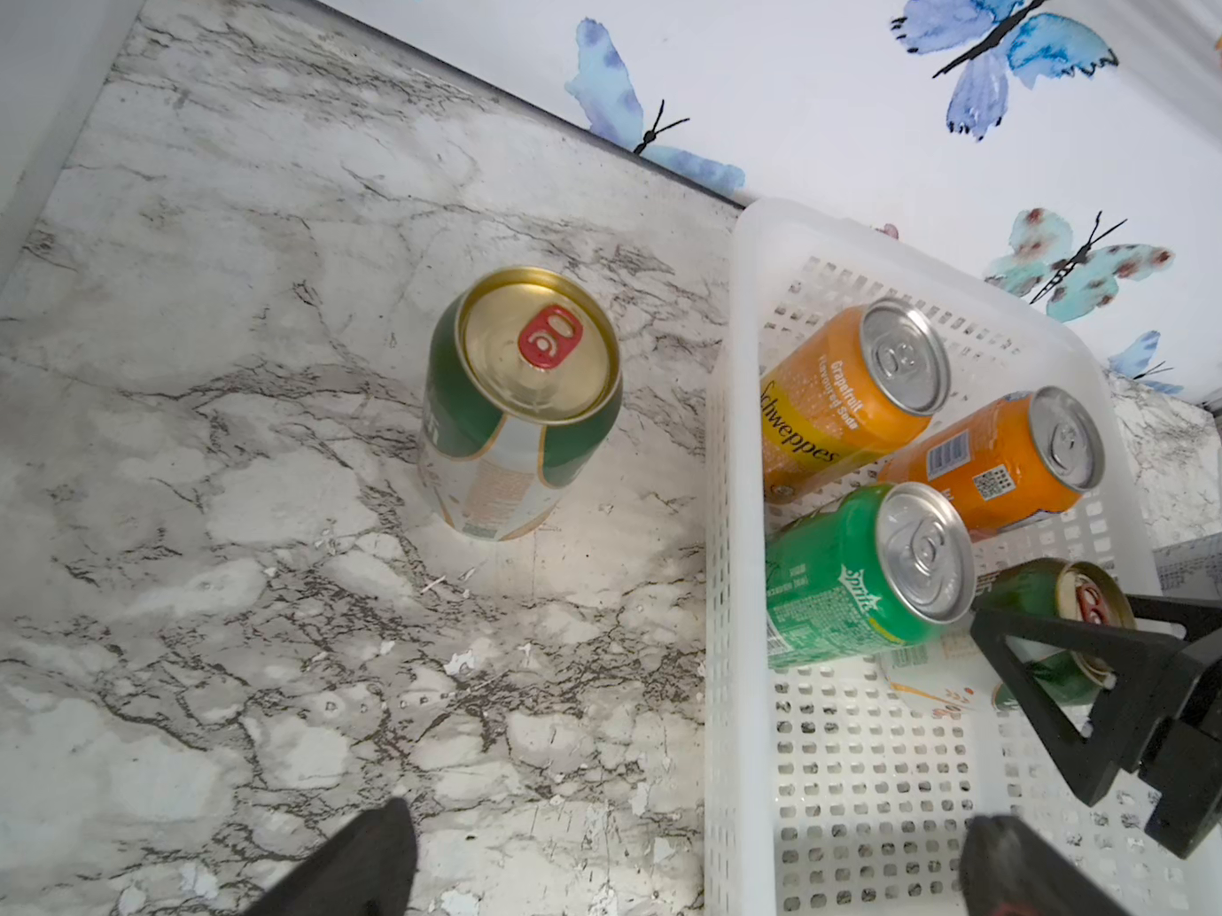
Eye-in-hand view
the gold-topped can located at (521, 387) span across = 6 cm.
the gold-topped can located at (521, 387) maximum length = 11 cm.
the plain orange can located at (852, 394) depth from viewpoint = 25 cm.
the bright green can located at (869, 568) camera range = 22 cm.
